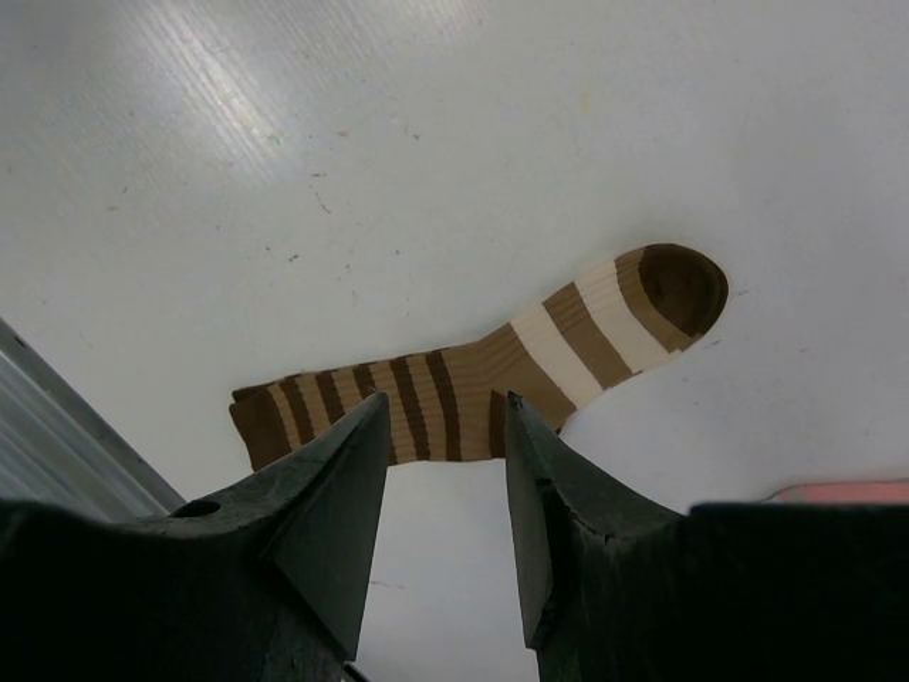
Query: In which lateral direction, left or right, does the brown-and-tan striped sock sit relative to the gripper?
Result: Right
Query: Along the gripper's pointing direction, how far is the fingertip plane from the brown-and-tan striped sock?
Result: 15.1 cm
